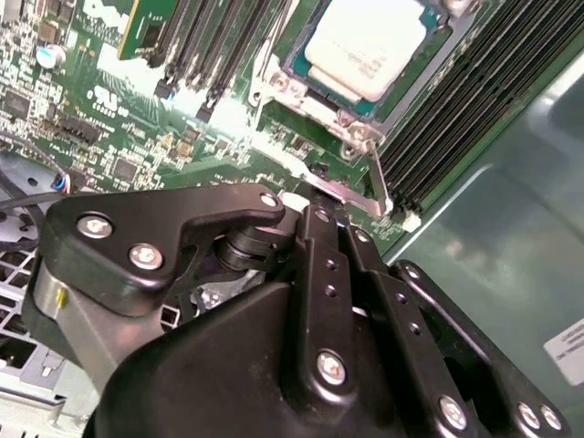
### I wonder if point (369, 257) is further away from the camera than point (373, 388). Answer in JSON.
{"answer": true}

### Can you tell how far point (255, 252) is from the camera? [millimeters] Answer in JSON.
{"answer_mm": 112}

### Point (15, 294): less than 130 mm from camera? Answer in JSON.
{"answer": false}

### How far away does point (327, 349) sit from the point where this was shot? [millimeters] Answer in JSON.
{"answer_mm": 66}

